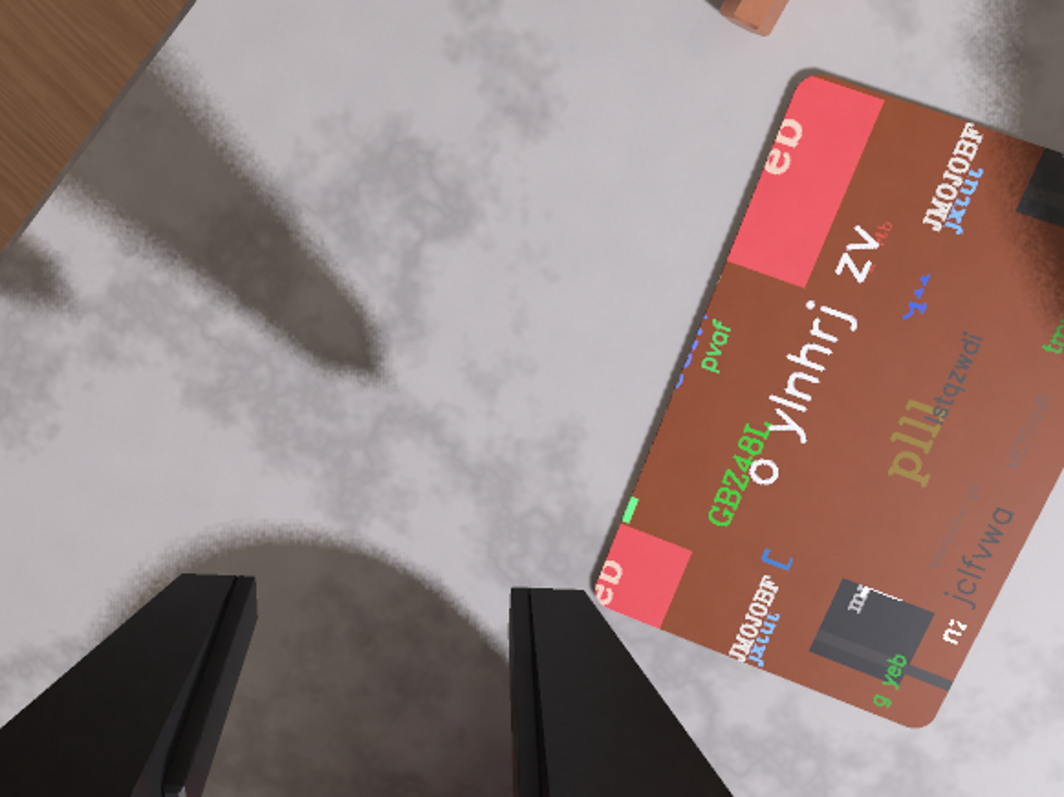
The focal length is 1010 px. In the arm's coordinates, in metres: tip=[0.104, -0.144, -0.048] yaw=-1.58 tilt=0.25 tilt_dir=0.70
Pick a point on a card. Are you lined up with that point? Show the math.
Card: pixel (876, 400)
Spot straight below the gripper: (428, 517)
Offset right in the image ≈ 0.066 m
Offset up in the image ≈ 0.025 m
Image right, in the arm's axes = (cos(yaw), sin(yaw)) = (cos(-1.58), sin(-1.58)) = (-0.009, -1.000)
Image up, in the arm's axes = (-sin(yaw), cos(yaw)) = (1.000, -0.009)
Move = offset right · image right + offset up · image up = 0.066 · (-0.009, -1.000) + 0.025 · (1.000, -0.009) = (0.024, -0.066) m
Goal = tip + move = (0.104, -0.144) + (0.024, -0.066) = (0.128, -0.210) m
Length of the move = √(0.024² + (-0.066)²) = 0.070 m
Lined up (within 0.02 m)? 0.070 ≥ 0.02, so no
